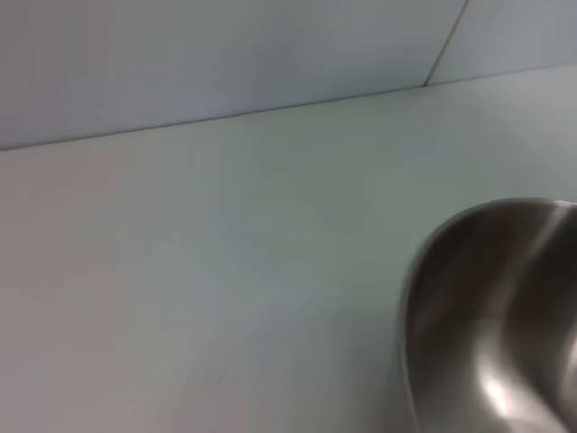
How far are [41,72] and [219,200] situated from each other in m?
0.126

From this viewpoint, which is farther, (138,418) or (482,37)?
(482,37)

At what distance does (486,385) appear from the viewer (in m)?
0.295

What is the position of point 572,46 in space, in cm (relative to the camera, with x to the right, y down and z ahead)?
(31.7, -18.9, 60.7)

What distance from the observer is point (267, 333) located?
289mm

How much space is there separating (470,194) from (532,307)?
13.3cm

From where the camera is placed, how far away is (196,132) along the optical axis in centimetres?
39.0

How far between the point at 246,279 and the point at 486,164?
241 millimetres

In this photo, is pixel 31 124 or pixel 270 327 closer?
pixel 270 327

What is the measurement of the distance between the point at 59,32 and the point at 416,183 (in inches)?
10.05

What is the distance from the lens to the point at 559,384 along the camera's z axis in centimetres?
29.8

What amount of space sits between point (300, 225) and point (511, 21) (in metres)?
0.313

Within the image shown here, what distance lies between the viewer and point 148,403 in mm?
251

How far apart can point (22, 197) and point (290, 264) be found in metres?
0.159

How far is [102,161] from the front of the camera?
0.352 m

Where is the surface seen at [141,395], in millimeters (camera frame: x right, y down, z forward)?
(-64, 81, 253)

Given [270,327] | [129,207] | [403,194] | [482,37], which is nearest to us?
[270,327]

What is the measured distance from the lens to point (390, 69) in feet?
1.528

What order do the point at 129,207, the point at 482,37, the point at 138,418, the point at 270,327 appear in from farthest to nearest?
the point at 482,37
the point at 129,207
the point at 270,327
the point at 138,418

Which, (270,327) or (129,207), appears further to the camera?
(129,207)

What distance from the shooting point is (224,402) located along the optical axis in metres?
0.258

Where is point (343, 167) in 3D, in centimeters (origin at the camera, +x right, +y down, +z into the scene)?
(4.5, -3.7, 39.8)

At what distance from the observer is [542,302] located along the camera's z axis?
0.295 meters
